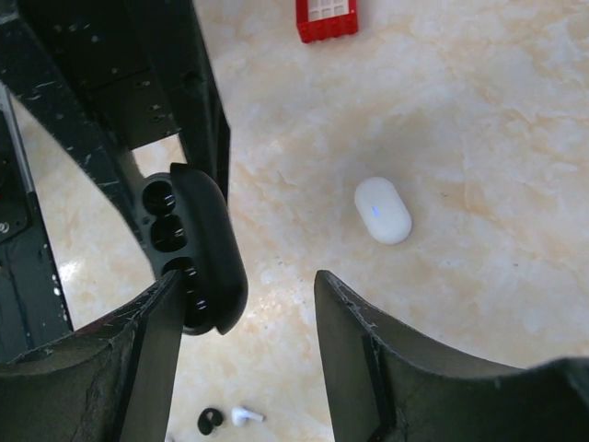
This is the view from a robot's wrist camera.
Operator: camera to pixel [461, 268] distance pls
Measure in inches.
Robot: That's 14.9 in.
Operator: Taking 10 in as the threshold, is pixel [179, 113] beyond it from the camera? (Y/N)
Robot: N
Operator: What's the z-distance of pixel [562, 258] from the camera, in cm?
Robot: Estimated at 36.3 cm.
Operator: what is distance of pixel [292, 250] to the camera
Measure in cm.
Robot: The camera is 41.5 cm from pixel [292, 250].
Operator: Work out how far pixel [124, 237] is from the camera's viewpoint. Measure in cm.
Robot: 46.2 cm from the camera.
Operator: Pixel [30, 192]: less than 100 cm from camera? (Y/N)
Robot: Y
